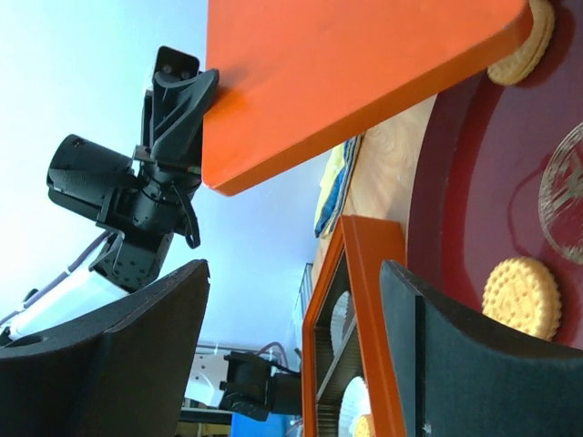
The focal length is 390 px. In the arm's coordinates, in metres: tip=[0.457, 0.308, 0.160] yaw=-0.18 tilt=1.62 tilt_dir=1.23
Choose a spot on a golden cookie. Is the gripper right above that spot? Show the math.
Golden cookie: at (520, 299)
Going straight down, the gripper lands at: (578, 324)
Offset right in the picture ~ -0.013 m
Offset up in the picture ~ 0.021 m
Picture right, in the arm's axes = (cos(yaw), sin(yaw)) = (cos(-0.18), sin(-0.18)) = (0.984, -0.179)
Picture up, in the arm's axes = (-sin(yaw), cos(yaw)) = (0.179, 0.984)
Move = offset right * picture right + offset up * picture up = -0.013 * (0.984, -0.179) + 0.021 * (0.179, 0.984) = (-0.009, 0.023) m
New position = tip + move = (0.457, 0.308) + (-0.009, 0.023) = (0.448, 0.331) m
Distance to move = sqrt((-0.009)**2 + 0.023**2) = 0.025 m
Lined up (within 0.02 m)? 0.025 >= 0.02, so no
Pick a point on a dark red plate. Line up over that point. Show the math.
Dark red plate: at (557, 177)
Going straight down, the gripper lands at: (578, 324)
Offset right in the picture ~ 0.035 m (measured in the arm's xy plane; from this camera angle, the point appears left of the landing spot)
Offset up in the picture ~ 0.063 m
Picture right, in the arm's axes = (cos(yaw), sin(yaw)) = (cos(-0.18), sin(-0.18)) = (0.984, -0.179)
Picture up, in the arm's axes = (-sin(yaw), cos(yaw)) = (0.179, 0.984)
Move = offset right * picture right + offset up * picture up = 0.035 * (0.984, -0.179) + 0.063 * (0.179, 0.984) = (0.046, 0.056) m
New position = tip + move = (0.457, 0.308) + (0.046, 0.056) = (0.503, 0.364) m
Distance to move = sqrt(0.046**2 + 0.056**2) = 0.072 m
Already lined up (within 0.02 m)? 0.072 >= 0.02, so no
